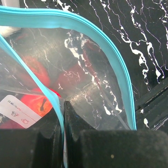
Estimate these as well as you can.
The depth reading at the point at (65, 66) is 332 mm.
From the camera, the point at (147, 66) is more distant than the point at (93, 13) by 54 mm.
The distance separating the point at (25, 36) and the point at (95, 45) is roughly 156 mm.
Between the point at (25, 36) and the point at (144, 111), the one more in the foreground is the point at (25, 36).
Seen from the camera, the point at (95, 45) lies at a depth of 360 mm.
